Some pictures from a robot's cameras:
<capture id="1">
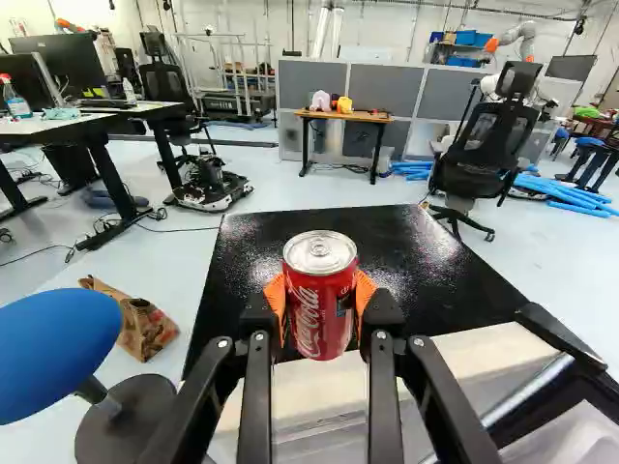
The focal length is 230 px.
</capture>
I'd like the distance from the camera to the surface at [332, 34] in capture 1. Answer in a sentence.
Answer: That's 3.0 m.
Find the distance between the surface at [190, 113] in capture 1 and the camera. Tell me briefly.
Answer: About 2.4 m.
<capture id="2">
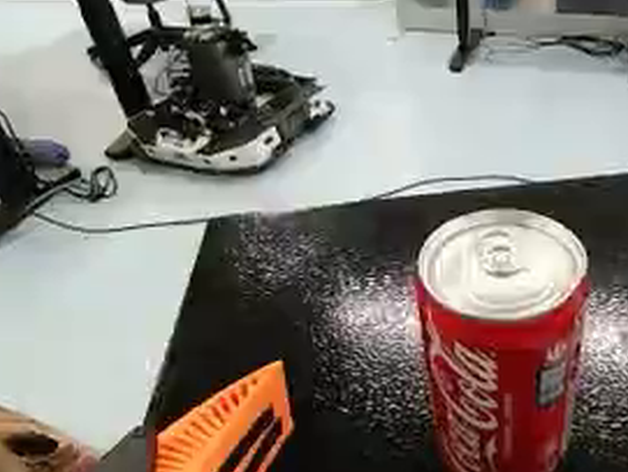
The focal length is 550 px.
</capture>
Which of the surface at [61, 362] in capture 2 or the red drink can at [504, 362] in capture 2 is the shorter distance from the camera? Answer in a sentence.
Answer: It's the red drink can at [504, 362] in capture 2.
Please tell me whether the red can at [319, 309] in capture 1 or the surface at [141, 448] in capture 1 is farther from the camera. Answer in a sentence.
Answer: The surface at [141, 448] in capture 1 is deeper.
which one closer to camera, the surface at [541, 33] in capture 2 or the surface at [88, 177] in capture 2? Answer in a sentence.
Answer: The surface at [88, 177] in capture 2 is closer to the camera.
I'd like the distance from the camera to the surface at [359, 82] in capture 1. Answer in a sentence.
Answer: The surface at [359, 82] in capture 1 sits about 2.6 m away.
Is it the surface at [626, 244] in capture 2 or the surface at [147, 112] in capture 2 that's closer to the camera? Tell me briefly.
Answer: Looks like the surface at [626, 244] in capture 2.
